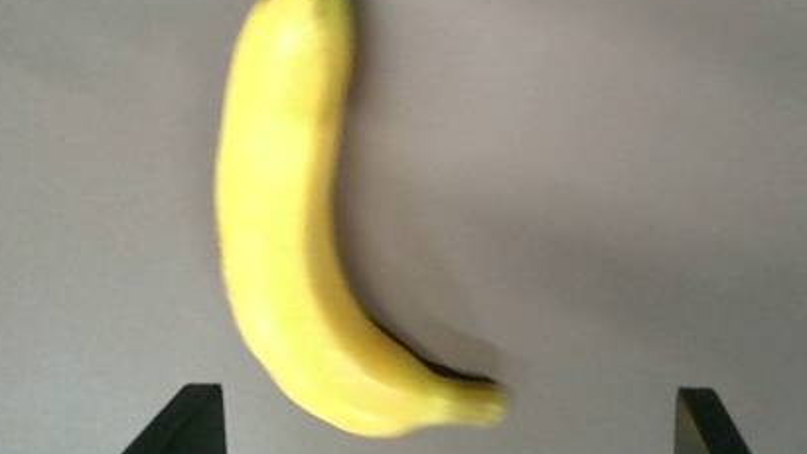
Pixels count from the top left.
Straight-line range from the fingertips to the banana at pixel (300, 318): 12.7 cm.
